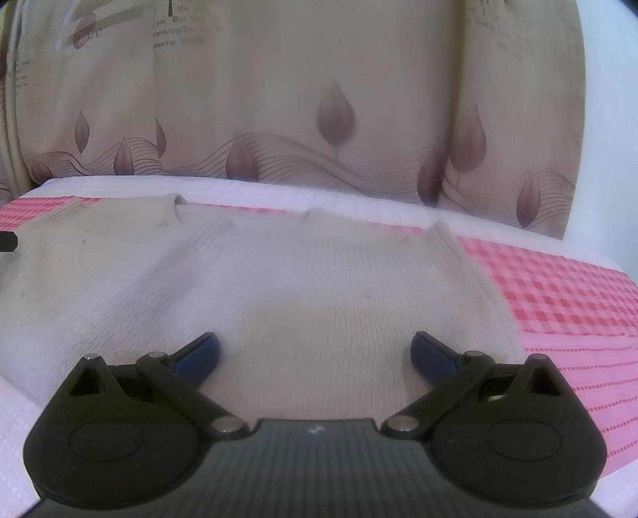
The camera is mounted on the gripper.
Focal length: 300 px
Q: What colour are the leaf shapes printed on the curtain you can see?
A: Purplish brown
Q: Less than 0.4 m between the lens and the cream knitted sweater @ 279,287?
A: Yes.
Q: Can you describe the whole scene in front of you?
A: A cream knitted garment is spread out on a surface covered with pink and white patterned fabric. Behind it hangs a beige curtain printed with leaf shapes, wavy lines and some writing. My two gripper fingers are visible at the bottom of the view.
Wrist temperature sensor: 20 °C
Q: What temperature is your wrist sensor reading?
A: 20 °C
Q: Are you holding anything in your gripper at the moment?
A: No, my gripper is open and there is nothing held between its fingers.
